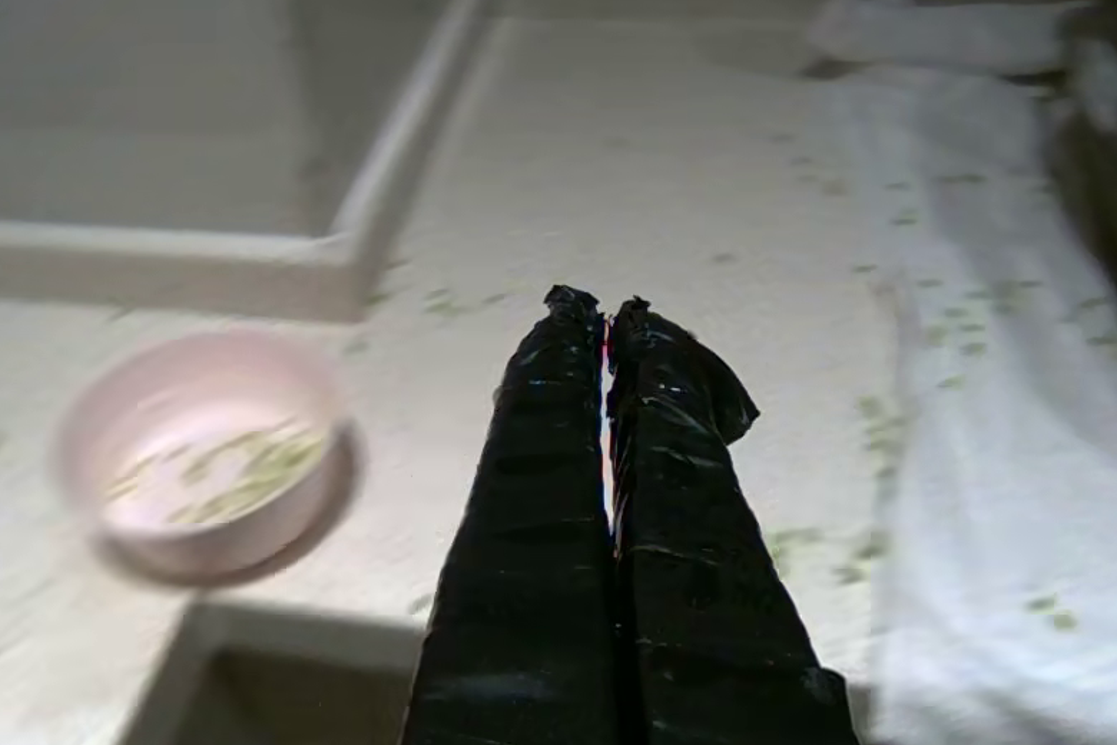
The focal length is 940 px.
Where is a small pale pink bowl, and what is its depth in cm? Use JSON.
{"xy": [214, 384], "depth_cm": 43.3}
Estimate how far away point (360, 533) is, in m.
0.402
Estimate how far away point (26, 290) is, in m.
0.520
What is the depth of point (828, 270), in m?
0.512
